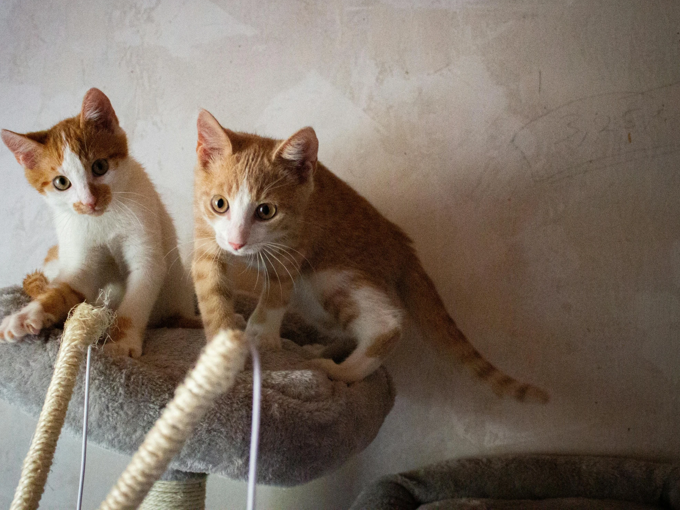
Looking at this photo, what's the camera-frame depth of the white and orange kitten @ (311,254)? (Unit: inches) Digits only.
22.5
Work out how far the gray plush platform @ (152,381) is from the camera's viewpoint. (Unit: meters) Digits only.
0.436
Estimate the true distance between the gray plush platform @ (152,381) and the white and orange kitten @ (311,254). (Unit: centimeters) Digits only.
19.8
